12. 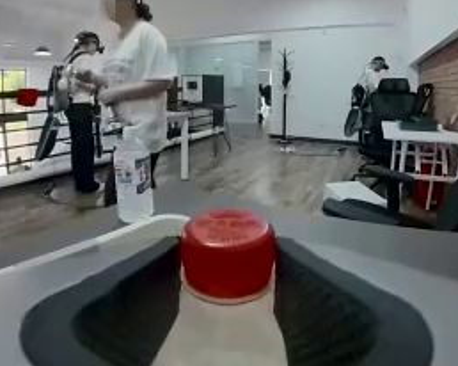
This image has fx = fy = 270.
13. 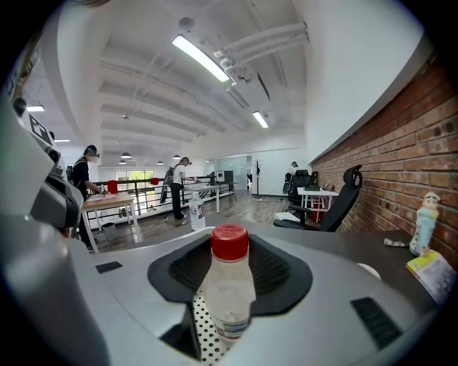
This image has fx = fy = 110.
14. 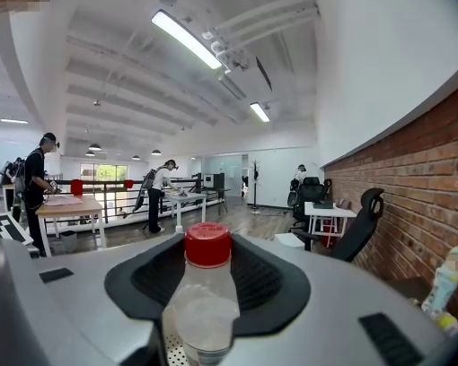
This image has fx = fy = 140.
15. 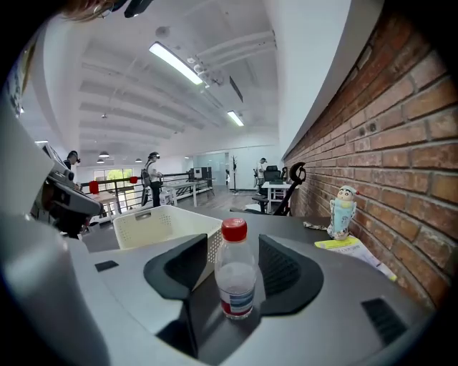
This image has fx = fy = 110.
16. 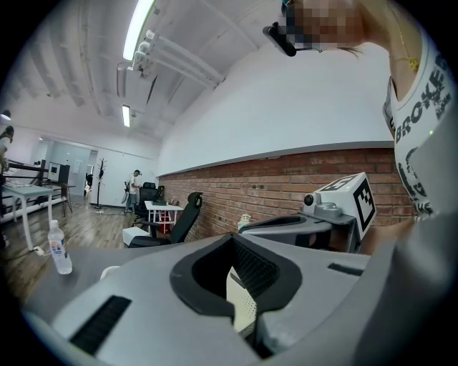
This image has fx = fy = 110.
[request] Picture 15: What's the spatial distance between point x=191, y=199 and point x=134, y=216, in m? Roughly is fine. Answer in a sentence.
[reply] The distance from point x=191, y=199 to point x=134, y=216 is 3.9 m.
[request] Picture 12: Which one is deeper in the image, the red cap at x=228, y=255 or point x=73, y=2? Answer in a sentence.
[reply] Between point x=73, y=2 and the red cap at x=228, y=255, the object deeper in the scene is point x=73, y=2.
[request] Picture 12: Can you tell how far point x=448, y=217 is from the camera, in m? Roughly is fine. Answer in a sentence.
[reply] Looking through the camera, point x=448, y=217 is about 0.8 m away.
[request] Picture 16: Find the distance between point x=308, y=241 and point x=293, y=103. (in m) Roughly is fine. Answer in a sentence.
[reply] The actual distance between point x=308, y=241 and point x=293, y=103 is close to 0.9 m.
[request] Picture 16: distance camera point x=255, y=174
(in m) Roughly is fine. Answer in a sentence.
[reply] The scene depth at point x=255, y=174 is 0.9 m.
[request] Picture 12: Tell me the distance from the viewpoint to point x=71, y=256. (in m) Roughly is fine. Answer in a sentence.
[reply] Along the camera's viewing axis, point x=71, y=256 is 0.2 m out.
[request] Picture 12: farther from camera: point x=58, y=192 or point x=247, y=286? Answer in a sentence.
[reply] Between point x=58, y=192 and point x=247, y=286, the object deeper in the scene is point x=58, y=192.
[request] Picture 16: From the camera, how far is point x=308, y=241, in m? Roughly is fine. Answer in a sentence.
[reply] Measured from the camera, point x=308, y=241 is 0.1 m away.
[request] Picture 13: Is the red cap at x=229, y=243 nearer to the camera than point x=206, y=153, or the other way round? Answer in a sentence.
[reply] Of the red cap at x=229, y=243 and point x=206, y=153, the one nearer the lens is the red cap at x=229, y=243.
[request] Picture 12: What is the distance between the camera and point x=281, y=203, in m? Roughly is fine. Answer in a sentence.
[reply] From the look of it, point x=281, y=203 is 2.5 m from the camera.
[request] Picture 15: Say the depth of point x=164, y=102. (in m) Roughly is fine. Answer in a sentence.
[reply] Looking through the camera, point x=164, y=102 is about 3.0 m away.
